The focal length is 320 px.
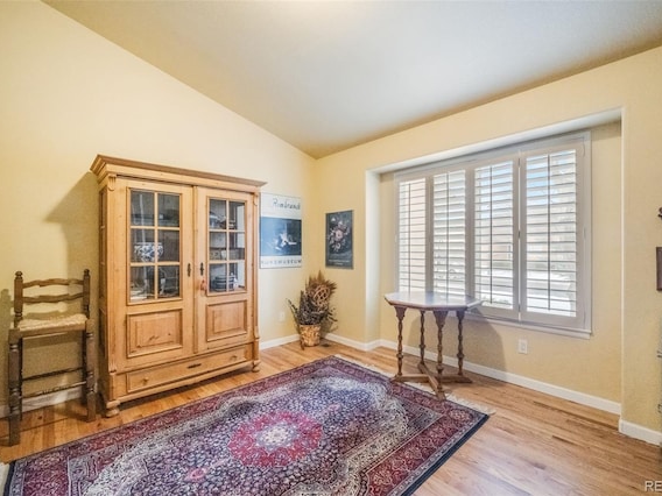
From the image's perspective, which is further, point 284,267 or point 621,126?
point 284,267

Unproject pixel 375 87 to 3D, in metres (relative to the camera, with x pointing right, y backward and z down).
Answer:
(0.41, -2.81, -1.43)

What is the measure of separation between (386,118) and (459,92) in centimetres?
79

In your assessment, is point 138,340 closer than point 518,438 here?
No

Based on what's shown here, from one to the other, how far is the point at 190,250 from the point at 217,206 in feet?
1.55

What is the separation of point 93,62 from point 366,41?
7.65 feet

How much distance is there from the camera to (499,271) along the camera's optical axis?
2892 millimetres

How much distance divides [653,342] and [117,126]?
440cm

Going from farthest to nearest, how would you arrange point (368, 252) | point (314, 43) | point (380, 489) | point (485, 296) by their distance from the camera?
point (368, 252), point (485, 296), point (314, 43), point (380, 489)

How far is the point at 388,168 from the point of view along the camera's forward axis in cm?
372

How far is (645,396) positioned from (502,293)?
1156 millimetres

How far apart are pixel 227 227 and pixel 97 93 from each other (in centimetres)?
155

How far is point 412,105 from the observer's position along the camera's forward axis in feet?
9.69

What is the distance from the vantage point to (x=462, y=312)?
274 cm

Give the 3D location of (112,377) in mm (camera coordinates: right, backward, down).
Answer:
(-1610, -2443, 963)

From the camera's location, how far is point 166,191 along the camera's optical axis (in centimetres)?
267

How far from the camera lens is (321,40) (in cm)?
240

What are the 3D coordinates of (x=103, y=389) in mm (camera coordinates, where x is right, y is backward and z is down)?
(-1767, -2575, 1104)

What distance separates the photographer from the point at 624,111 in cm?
202

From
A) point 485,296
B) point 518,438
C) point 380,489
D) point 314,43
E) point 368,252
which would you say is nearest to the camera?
point 380,489

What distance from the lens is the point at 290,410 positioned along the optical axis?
94.3 inches

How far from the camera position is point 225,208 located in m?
3.04

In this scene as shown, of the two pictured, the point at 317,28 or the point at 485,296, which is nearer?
the point at 317,28
